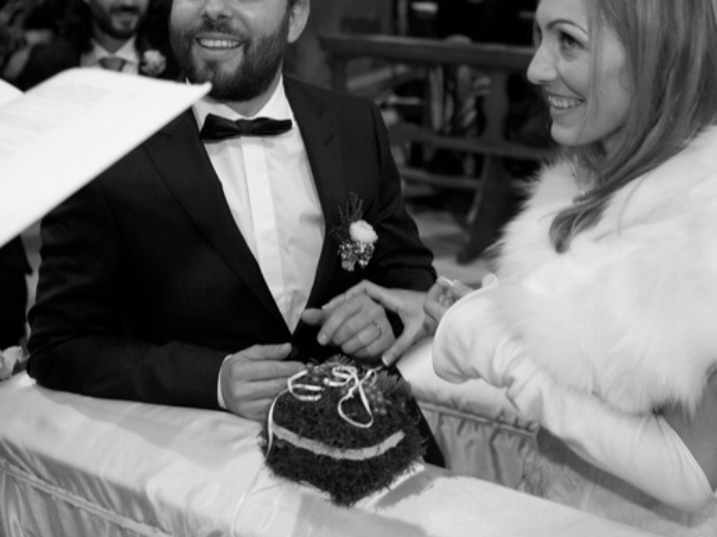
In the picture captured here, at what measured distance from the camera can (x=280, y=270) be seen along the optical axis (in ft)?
6.76

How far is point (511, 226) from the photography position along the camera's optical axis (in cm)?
185

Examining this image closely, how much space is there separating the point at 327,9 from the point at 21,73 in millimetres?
5455

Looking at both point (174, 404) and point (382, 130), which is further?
point (382, 130)

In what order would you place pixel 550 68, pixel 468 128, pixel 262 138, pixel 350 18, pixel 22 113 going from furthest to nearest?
pixel 350 18, pixel 468 128, pixel 262 138, pixel 550 68, pixel 22 113

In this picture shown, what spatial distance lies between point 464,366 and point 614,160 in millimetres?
442

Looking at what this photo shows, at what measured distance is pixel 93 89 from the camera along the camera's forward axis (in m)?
1.09

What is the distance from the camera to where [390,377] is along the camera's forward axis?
5.24 ft

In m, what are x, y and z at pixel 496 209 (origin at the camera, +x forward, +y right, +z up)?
(5.70, 0.83, 0.36)

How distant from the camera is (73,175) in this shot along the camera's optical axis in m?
0.92

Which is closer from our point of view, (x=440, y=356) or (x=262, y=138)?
(x=440, y=356)

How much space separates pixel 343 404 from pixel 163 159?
709 millimetres

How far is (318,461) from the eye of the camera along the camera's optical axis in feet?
4.97

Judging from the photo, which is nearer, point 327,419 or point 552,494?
point 327,419

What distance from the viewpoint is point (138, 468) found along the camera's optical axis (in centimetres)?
175

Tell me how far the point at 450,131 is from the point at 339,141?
382cm

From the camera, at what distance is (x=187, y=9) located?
6.44ft

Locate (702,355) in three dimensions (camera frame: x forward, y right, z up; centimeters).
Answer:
(134, 49, -12)

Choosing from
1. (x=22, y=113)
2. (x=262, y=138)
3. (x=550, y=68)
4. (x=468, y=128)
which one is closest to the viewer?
(x=22, y=113)

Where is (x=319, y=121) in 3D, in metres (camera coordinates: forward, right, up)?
(2.14, -0.09, 0.33)

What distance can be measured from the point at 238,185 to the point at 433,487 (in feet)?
2.61

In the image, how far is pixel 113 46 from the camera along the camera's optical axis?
4.35 meters

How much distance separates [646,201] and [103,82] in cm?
87
